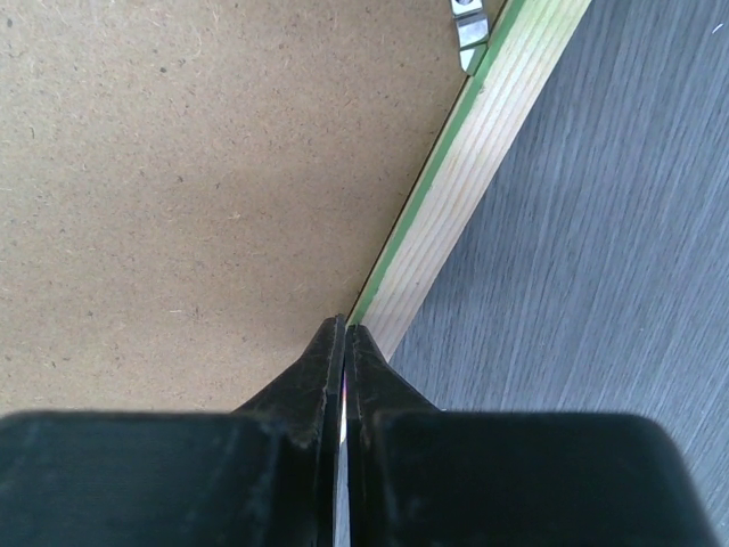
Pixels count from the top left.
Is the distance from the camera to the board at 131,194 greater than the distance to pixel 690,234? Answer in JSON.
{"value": false}

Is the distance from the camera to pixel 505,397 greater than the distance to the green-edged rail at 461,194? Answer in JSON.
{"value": true}

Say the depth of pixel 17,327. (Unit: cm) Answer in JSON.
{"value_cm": 14.5}

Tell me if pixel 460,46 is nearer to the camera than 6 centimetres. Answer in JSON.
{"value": false}

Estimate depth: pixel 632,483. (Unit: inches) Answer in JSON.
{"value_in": 1.3}

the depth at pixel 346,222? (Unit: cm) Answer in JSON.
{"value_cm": 14.6}

